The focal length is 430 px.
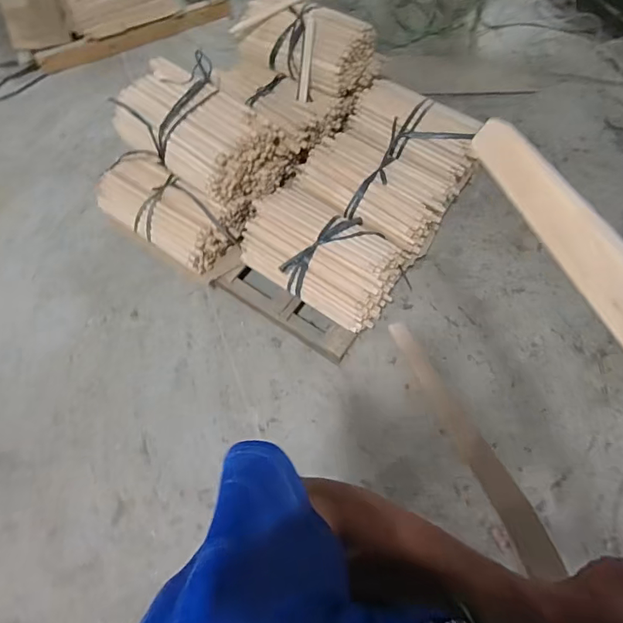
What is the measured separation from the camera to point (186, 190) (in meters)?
1.330

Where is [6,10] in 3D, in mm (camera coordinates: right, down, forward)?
(-1497, -1485, 1997)

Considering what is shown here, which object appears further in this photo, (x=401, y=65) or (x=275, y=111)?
(x=401, y=65)

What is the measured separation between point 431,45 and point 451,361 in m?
1.553

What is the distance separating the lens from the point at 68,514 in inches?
51.80

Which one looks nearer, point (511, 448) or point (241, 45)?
point (511, 448)

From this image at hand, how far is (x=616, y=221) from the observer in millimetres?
1638

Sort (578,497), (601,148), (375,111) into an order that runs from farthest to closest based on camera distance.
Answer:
(601,148) → (375,111) → (578,497)

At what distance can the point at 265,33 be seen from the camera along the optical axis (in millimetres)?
1479

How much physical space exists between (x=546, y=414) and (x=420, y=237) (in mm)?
661

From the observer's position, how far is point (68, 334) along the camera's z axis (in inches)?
59.90

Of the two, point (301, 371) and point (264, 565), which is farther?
point (301, 371)

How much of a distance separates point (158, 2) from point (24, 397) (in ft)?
6.164

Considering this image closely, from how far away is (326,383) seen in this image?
141.7cm

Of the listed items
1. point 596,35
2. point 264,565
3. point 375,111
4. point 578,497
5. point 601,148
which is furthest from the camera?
point 596,35

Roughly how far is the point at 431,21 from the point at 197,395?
211.8cm

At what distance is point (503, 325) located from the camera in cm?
146.1

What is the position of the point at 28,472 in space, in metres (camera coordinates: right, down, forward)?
(-0.856, 0.476, 1.406)

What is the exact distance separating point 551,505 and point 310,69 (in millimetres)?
1554

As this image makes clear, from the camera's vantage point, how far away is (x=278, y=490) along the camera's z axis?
0.278 meters

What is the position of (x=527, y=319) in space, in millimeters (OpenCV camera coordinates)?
(751, 18, 1479)

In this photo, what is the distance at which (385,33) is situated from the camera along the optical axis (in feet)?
6.725

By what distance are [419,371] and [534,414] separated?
1.211 ft
